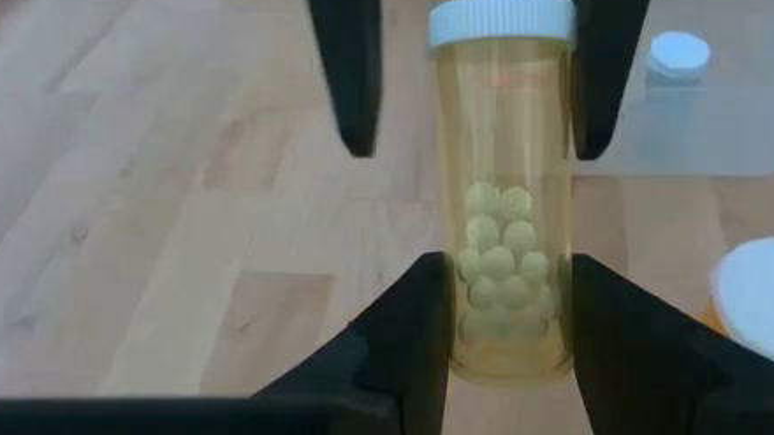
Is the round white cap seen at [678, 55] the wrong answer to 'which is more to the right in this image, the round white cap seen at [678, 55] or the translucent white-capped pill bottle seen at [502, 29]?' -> no
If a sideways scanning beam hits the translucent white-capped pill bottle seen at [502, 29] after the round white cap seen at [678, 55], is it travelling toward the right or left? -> left
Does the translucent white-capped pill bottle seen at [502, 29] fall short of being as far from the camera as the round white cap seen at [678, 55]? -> yes
